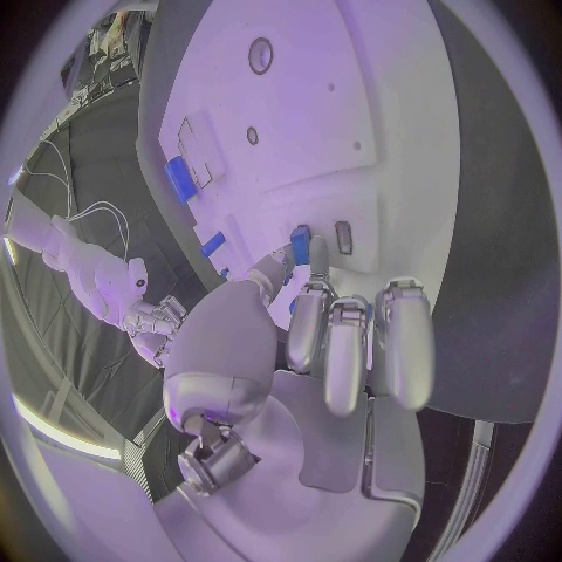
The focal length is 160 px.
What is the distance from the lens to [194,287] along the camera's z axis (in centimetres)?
115.2

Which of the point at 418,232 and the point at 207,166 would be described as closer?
the point at 418,232

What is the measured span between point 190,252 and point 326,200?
55.1 cm

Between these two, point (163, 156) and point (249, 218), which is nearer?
point (249, 218)

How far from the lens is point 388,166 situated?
7.3cm

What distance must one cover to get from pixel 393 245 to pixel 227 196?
0.618 ft

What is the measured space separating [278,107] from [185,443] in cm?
124.8

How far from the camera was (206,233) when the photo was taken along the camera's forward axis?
268mm

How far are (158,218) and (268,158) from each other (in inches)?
43.85

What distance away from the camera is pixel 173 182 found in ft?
0.629

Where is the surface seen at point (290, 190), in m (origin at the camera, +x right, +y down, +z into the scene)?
(0.006, -0.064, 0.127)

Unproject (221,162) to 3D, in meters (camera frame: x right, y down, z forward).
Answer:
(-0.069, -0.110, 0.150)

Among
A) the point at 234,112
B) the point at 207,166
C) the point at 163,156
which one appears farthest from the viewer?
the point at 163,156

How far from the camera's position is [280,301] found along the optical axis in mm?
267

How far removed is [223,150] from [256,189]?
60mm

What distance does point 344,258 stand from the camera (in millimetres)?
125

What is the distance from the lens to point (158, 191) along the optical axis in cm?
39.2

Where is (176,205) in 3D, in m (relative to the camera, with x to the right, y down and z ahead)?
(-0.290, -0.170, 0.351)

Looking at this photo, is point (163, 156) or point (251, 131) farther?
point (163, 156)

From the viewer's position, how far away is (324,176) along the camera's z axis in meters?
0.102

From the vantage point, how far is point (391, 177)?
0.075 metres

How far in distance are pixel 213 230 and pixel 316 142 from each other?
0.679 ft

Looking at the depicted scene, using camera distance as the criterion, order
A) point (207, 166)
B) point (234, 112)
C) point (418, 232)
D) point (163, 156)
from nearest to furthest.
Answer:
point (418, 232) → point (234, 112) → point (207, 166) → point (163, 156)
